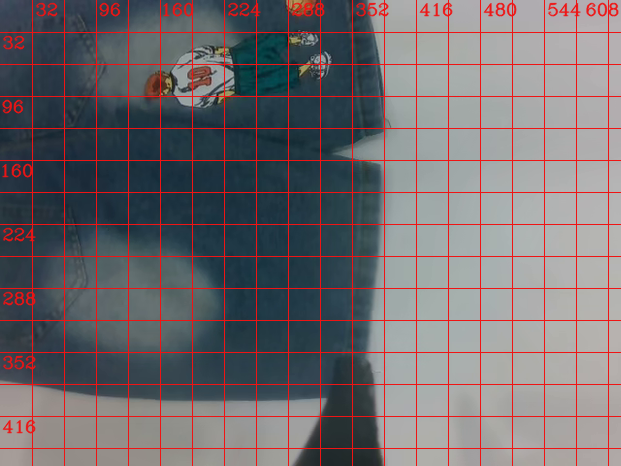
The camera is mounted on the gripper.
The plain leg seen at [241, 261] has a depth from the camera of 477 mm.
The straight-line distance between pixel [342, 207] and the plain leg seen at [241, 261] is 93 mm.
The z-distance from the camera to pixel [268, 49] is 527 mm.
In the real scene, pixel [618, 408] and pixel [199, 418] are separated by 298 mm, point to point.
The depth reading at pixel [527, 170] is 458 mm.
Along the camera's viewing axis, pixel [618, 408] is 404 mm out.
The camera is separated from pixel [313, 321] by 454 mm.
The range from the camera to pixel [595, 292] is 426 mm.
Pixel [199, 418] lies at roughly 453 mm from the camera.
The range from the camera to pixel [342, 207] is 472 mm.
